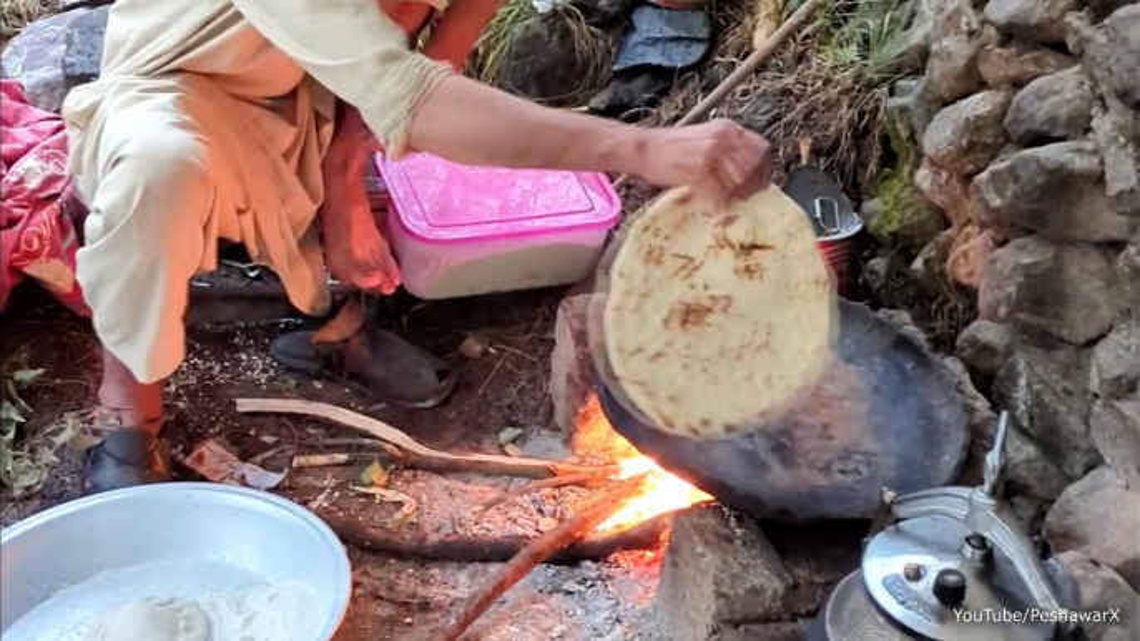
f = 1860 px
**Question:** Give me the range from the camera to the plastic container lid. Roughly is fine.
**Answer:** 9 ft

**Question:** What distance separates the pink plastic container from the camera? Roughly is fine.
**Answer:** 9 ft

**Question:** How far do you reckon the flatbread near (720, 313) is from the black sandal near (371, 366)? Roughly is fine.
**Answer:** 3 ft

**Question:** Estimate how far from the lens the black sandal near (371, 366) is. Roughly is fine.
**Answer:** 9 ft

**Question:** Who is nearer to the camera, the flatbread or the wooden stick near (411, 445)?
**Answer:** The flatbread

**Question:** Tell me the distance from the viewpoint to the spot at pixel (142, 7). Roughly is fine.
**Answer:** 8 ft

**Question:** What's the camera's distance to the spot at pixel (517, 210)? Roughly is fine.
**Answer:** 9 ft

